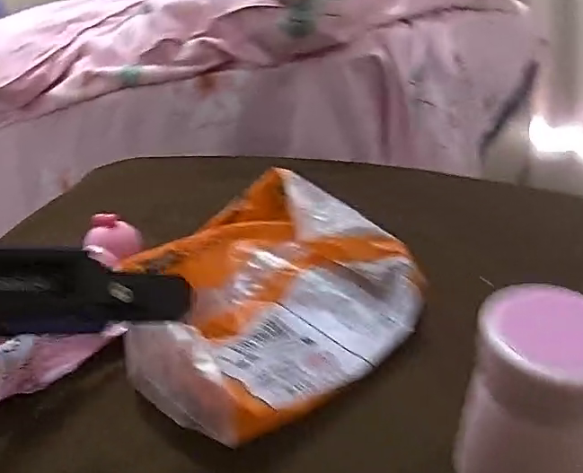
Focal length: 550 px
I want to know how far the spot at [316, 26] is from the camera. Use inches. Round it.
20
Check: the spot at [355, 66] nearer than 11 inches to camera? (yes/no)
no
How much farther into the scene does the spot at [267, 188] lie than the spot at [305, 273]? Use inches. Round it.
2
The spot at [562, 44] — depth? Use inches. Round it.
75
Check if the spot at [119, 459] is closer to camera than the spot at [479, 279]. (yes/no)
yes
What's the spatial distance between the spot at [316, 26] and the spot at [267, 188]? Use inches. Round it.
10
